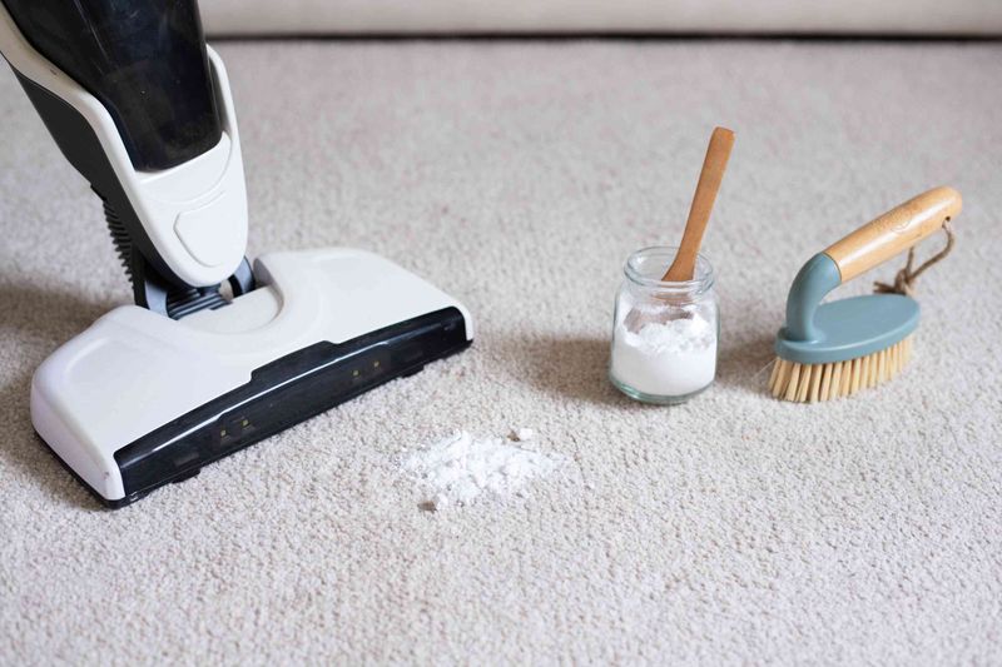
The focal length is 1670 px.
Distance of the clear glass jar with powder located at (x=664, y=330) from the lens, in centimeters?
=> 95.1 cm
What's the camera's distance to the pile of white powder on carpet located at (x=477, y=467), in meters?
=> 0.933 m
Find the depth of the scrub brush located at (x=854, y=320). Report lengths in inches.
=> 38.6 in
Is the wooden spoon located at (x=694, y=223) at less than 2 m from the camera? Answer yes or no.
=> yes
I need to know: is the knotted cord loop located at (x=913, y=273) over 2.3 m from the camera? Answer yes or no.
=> no
